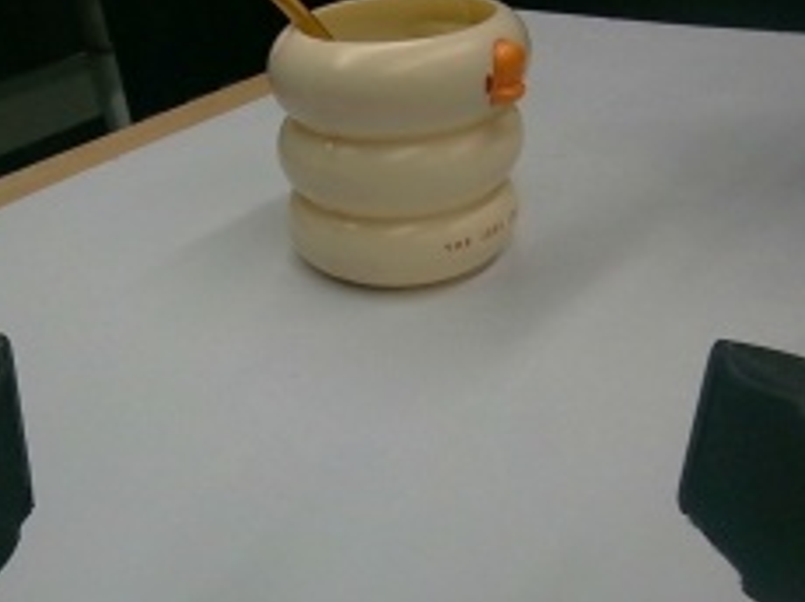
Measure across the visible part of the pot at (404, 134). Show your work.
Real size ~ 9.8 cm
Opposite edges: (278, 138), (523, 138)
Apparent size = 523 - 278 = 245 px
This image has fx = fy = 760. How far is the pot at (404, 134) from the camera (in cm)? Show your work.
Depth = focal length * real size / apparent size = 760 * 9.8 / 245 = 30.4 cm
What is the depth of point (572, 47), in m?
0.577
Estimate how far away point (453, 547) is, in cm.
21.9
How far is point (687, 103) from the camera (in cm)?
46.6
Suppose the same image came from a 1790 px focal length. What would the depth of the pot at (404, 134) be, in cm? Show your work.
Depth = focal length * real size / apparent size = 1790 * 9.8 / 245 = 71.6 cm
